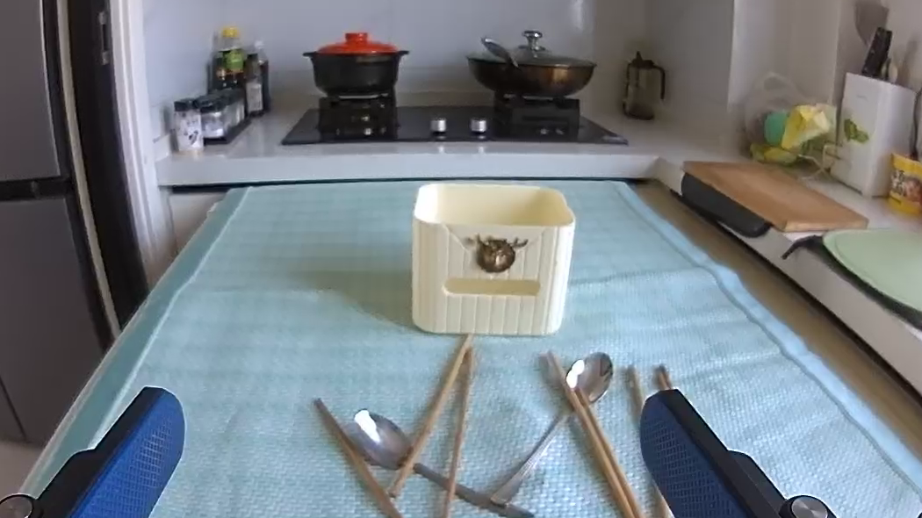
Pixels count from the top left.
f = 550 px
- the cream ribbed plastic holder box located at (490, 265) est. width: 0.161 meters.
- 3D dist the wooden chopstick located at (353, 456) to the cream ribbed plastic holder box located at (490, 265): 0.232 meters.
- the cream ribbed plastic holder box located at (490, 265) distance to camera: 0.537 meters.
